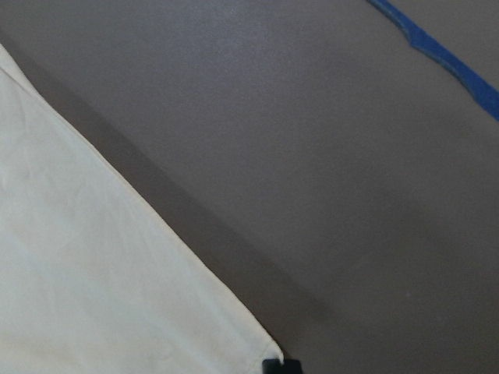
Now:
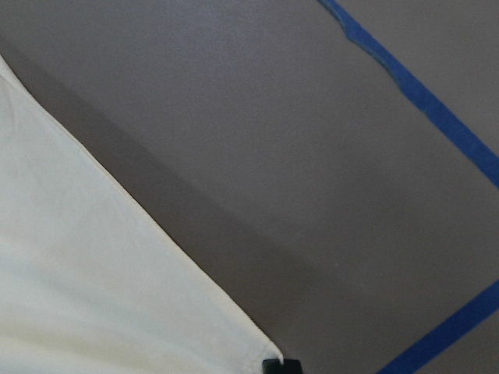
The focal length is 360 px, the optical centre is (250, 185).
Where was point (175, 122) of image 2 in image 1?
[222, 140]
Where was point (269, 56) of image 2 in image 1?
[323, 68]
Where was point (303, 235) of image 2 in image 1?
[368, 261]
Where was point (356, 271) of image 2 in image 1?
[431, 302]
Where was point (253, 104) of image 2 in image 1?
[307, 119]
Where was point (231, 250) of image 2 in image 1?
[285, 277]
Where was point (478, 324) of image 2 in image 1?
out of view
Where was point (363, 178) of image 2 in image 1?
[435, 197]
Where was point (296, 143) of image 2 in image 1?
[356, 160]
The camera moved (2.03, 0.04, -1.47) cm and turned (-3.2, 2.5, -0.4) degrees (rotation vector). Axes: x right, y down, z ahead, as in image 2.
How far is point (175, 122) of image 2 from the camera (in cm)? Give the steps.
In image 1: (222, 140)
Lens distortion: small
Corrected for the turn = (222, 140) rotated by (3.2, -2.5, 0.4) degrees = (206, 119)
Shift in x = 206 − 175 = 31 px
Pixels from centre = 206 − 250 = -44 px
Depth = (focal length × move right − pixels from centre × move ahead) ÷ shift = (360 × 2.03 − (-44) × (-1.47)) ÷ 31 = (730.8 − 64.68) ÷ 31 = 666.12 ÷ 31 = 21.5 cm
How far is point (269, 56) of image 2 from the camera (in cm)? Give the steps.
In image 1: (323, 68)
Lens distortion: small
Corrected for the turn = (323, 68) rotated by (3.2, -2.5, 0.4) degrees = (309, 47)
Shift in x = 309 − 269 = 40 px
Pixels from centre = 309 − 250 = 59 px
Depth = (focal length × move right − pixels from centre × move ahead) ÷ shift = (360 × 2.03 − 59 × (-1.47)) ÷ 40 = (730.8 − (-86.73)) ÷ 40 = 817.53 ÷ 40 = 20.4 cm
